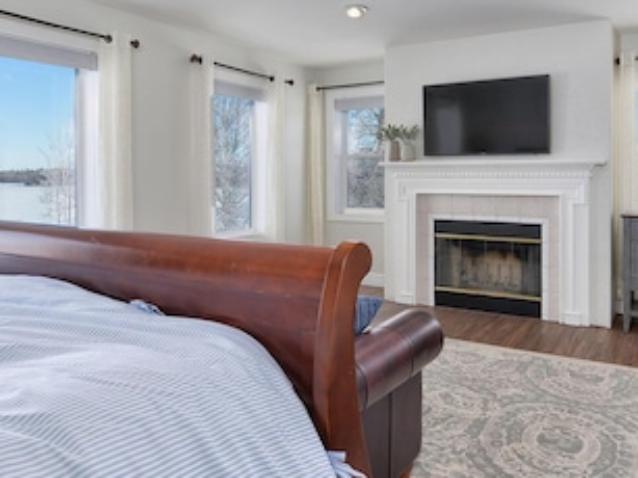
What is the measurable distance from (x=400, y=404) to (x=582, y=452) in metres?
0.91

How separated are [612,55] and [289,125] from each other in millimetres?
3148

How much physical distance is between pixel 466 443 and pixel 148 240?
5.26 feet

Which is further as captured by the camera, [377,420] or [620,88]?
[620,88]

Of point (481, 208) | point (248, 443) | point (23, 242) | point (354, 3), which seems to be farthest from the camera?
point (481, 208)

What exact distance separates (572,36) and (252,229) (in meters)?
3.41

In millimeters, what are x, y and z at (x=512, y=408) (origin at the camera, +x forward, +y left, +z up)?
(2763, -968, -826)

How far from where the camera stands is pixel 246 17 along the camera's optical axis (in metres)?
4.27

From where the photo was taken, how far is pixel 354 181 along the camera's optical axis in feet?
20.0

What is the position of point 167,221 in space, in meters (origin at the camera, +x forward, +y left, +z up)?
(4.62, 1.20, 0.17)

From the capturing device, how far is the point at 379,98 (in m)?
5.77

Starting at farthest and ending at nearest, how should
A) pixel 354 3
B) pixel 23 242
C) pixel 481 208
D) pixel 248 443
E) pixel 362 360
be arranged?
pixel 481 208, pixel 354 3, pixel 23 242, pixel 362 360, pixel 248 443

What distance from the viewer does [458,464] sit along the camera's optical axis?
89.2 inches

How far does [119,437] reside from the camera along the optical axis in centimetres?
97

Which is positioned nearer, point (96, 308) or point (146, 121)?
point (96, 308)

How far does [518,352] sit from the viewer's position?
143 inches

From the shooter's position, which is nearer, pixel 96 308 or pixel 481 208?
pixel 96 308

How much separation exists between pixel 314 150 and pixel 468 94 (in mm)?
1914

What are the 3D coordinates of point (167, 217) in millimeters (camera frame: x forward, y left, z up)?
(4614, 1202, 200)

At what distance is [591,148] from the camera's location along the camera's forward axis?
4197mm

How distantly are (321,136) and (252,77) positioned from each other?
3.52 ft

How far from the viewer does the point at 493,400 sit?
2.87 m

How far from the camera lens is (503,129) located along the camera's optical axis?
178 inches
